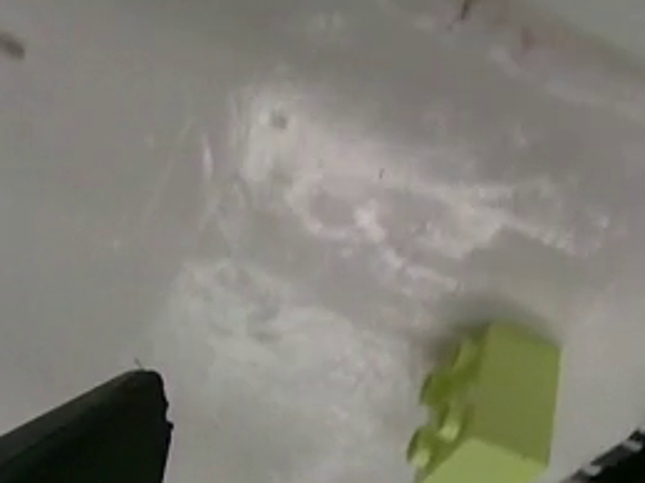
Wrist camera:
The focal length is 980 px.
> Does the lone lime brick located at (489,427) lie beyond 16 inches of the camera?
No.
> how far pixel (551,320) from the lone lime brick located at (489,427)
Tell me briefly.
About 1.2 inches apart.
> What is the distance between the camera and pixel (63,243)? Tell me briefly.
Roughly 9.7 inches.
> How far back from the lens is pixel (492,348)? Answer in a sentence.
The camera is 9.0 inches from pixel (492,348).
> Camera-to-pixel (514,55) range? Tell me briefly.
Roughly 7.1 inches from the viewpoint.
